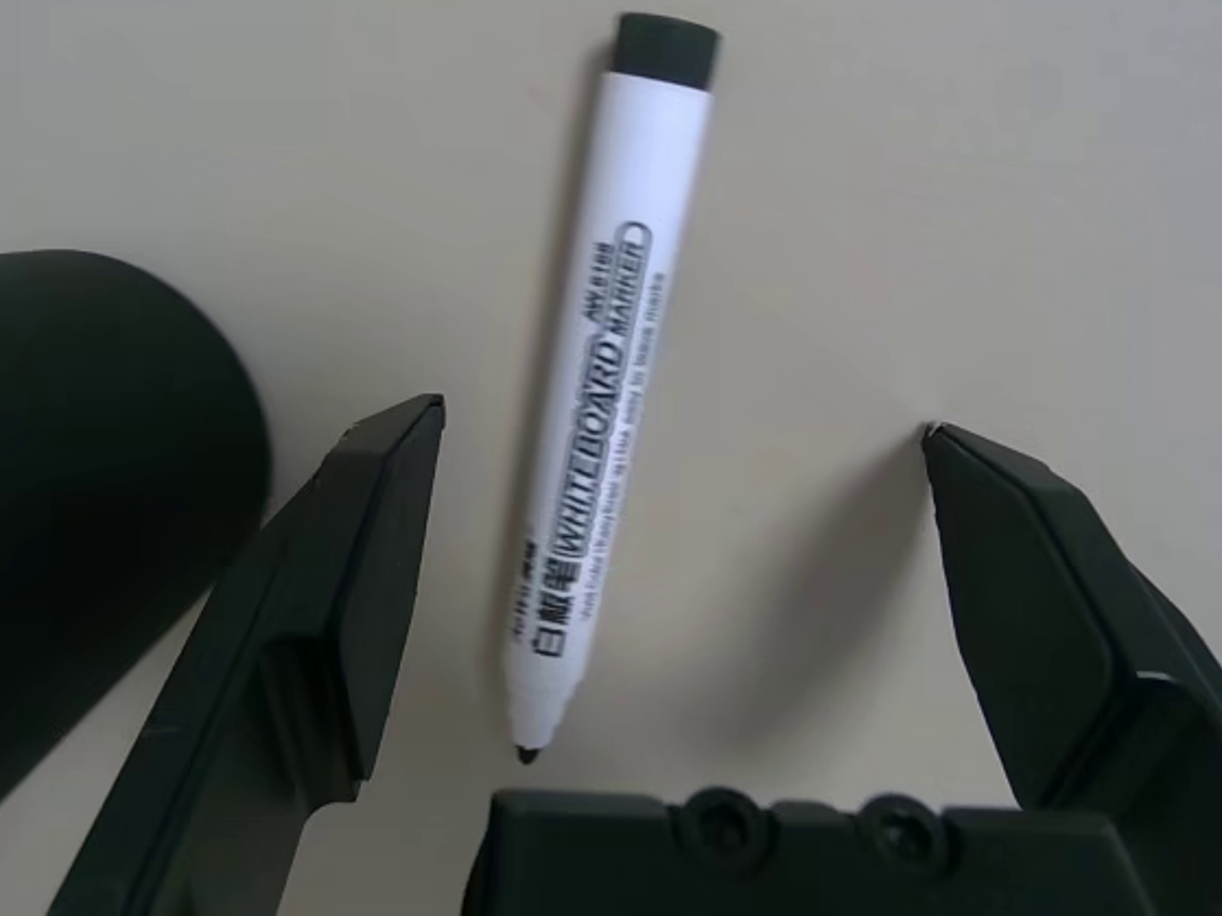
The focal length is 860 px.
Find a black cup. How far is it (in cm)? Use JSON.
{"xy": [44, 477], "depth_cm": 9.8}
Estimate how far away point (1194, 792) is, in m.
0.074
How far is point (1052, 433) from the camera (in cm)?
12.6
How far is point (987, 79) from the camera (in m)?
0.114
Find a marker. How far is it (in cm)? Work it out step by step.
Position in the image: (597, 392)
Edge pixels: (514, 744), (670, 17)
Span in pixels = √((670 - 514)² + (744 - 17)²) = 744 px
True span ≈ 11.6 cm
Depth = focal length · true span / span in pixels = 860 · 11.6 / 744 = 13.4 cm
